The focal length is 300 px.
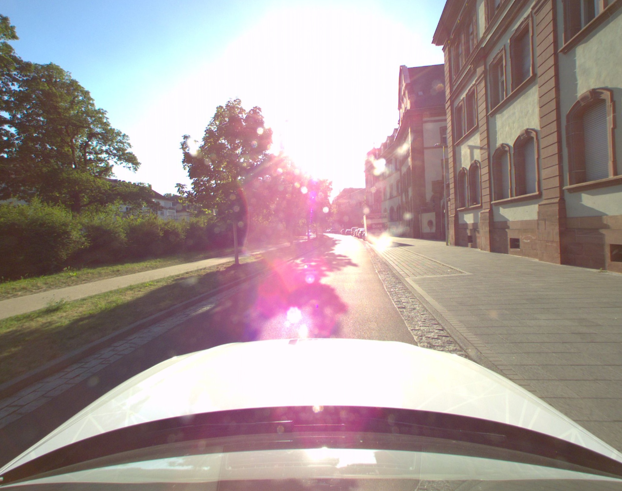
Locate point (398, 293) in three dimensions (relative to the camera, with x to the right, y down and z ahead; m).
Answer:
(2.05, 1.09, 7.10)

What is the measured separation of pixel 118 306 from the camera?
20.2 feet

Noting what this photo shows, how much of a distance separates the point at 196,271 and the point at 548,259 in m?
12.5

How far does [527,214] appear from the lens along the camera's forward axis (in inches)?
464

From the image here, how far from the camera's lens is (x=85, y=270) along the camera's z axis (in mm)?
11211

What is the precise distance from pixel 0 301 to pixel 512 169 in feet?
57.7

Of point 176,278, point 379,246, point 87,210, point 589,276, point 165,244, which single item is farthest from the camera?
point 87,210

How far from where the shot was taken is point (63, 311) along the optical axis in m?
5.90

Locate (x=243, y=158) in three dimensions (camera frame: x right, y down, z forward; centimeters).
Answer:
(-252, -319, 1081)

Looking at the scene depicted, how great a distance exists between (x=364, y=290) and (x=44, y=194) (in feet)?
150

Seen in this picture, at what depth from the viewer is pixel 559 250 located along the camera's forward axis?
381 inches

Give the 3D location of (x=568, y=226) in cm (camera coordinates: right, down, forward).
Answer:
(817, -63, 945)

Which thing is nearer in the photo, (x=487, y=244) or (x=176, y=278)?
(x=176, y=278)

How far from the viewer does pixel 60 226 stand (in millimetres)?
10773

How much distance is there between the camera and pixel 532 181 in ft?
38.7

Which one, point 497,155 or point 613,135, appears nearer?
point 613,135

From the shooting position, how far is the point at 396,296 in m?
6.61

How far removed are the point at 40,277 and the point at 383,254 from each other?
50.2 ft

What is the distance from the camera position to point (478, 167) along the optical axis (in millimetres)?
16980

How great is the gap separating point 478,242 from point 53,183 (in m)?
46.0

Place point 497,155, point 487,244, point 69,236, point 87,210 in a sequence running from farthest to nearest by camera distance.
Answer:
1. point 87,210
2. point 487,244
3. point 497,155
4. point 69,236

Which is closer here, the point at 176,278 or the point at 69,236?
the point at 176,278

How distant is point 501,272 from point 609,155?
157 inches
